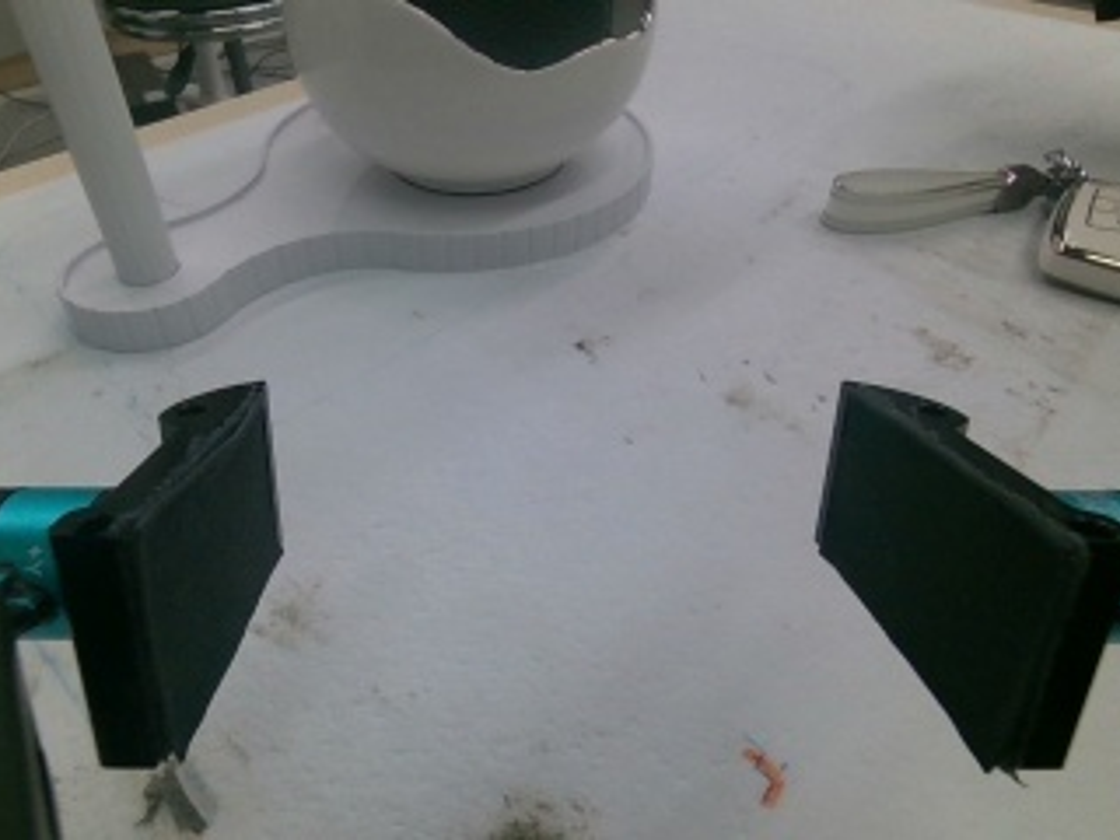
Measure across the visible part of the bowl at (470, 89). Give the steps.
Actual size: about 11.5 cm
Edges: (309, 96), (628, 96)
Size in the image = 628 - 309 = 319 px
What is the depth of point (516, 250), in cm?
28.4
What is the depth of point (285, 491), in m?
0.21
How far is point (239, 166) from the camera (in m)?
0.32
